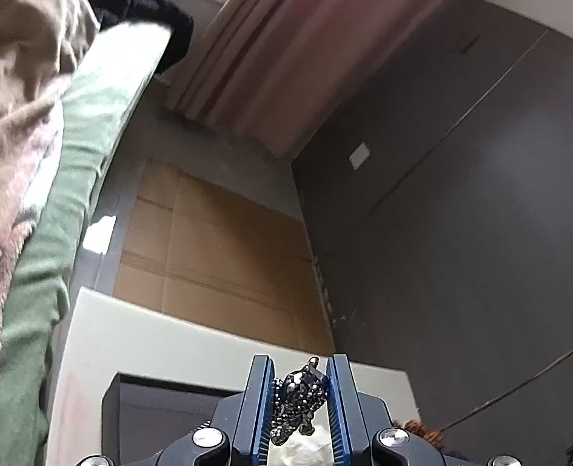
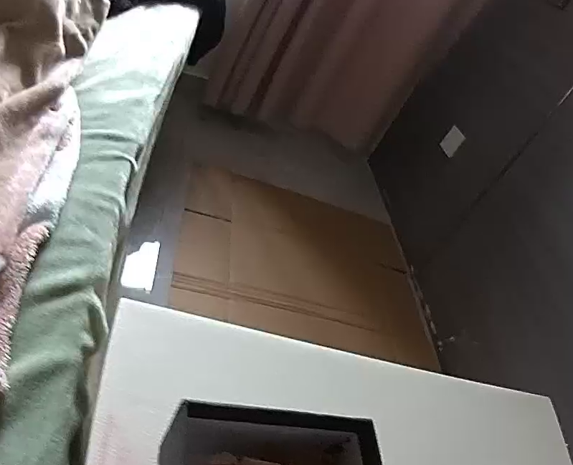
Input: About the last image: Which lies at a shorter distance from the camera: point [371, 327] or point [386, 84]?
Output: point [371, 327]
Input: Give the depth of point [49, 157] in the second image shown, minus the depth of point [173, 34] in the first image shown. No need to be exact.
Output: -67 cm
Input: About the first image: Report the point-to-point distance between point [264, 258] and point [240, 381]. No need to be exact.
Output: 90 cm
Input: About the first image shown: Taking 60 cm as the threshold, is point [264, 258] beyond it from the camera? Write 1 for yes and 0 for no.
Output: 1
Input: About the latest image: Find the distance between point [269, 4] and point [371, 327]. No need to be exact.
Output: 103 cm
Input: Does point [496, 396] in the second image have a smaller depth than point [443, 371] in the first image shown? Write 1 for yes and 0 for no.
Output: 1
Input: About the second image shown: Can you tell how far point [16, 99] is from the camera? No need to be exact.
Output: 32 cm
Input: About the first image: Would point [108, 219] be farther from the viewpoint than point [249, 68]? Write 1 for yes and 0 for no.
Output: 0
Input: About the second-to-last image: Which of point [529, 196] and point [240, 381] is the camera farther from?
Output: point [529, 196]
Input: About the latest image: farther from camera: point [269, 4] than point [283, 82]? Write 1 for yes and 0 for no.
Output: 0
